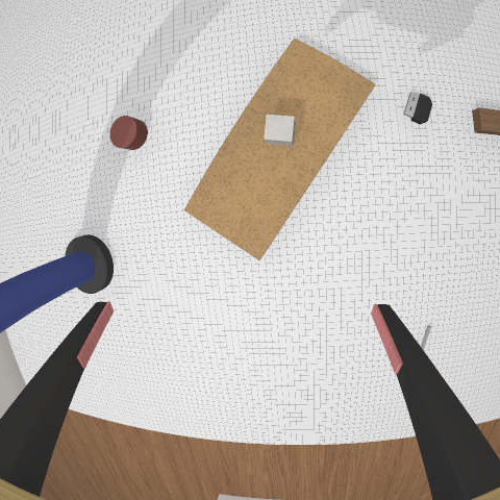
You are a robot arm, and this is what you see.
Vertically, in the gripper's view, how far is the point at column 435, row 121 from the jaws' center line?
Up 57 mm
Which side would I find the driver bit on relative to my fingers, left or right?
Right
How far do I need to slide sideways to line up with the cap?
Left 160 mm
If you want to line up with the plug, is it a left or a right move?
Right
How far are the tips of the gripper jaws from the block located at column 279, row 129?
Approximately 237 mm
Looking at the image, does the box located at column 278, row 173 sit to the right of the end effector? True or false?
True
